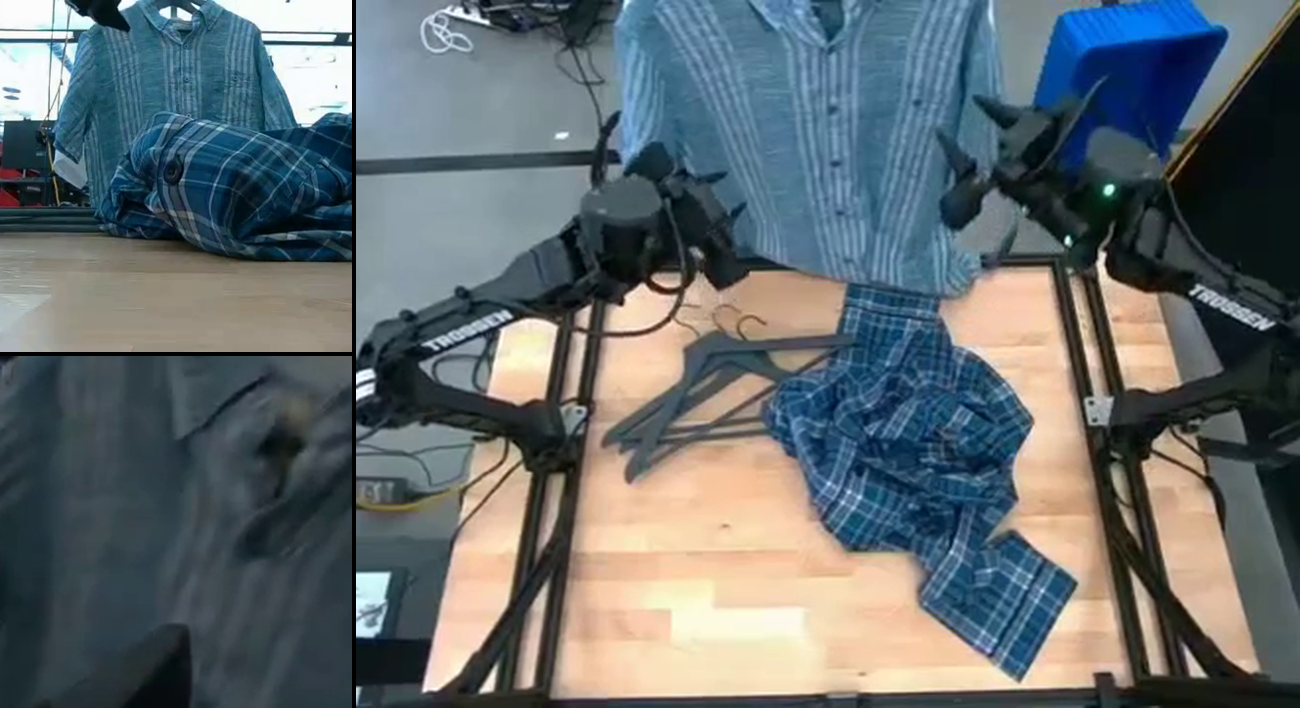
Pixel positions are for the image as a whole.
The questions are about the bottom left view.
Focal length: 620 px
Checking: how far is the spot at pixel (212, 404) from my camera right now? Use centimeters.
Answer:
The depth is 33 centimeters.
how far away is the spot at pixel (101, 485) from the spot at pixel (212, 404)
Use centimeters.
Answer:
That's roughly 10 centimeters.
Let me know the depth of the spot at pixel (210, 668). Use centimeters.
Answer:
I'd estimate 33 centimeters.
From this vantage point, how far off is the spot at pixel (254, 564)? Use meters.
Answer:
I'd say 0.31 meters.
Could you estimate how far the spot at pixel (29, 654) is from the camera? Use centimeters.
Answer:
The depth is 46 centimeters.
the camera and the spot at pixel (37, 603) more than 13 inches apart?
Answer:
Yes.
